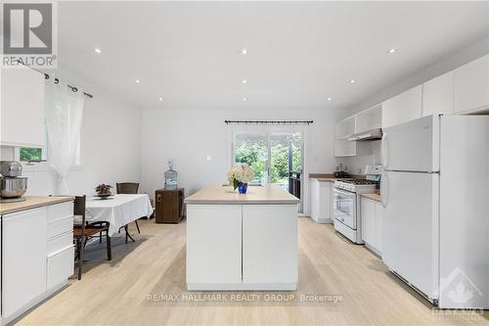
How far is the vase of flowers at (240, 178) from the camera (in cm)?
278.5
